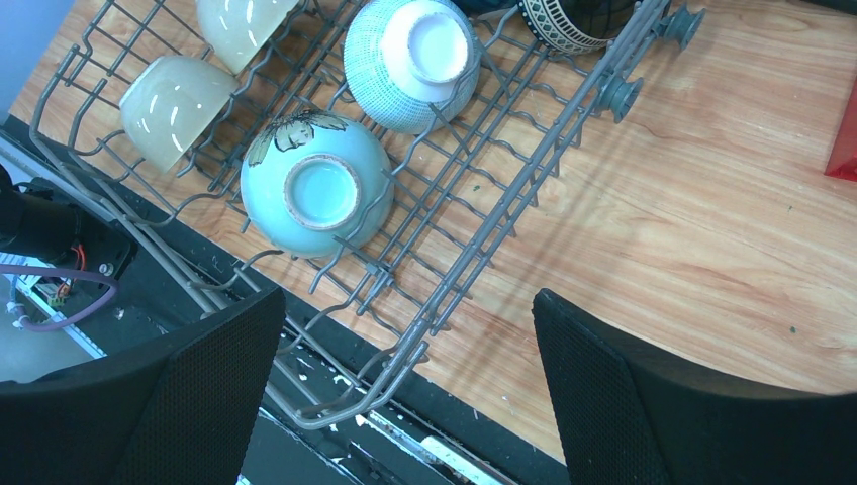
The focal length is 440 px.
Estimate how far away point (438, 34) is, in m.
0.303
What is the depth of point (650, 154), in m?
0.328
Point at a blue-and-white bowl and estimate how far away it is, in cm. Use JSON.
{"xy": [313, 181], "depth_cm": 29.6}
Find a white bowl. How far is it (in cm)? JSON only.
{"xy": [177, 95], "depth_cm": 37.0}
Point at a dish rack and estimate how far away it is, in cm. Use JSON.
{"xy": [215, 161], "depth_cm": 43.9}
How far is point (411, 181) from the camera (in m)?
0.381
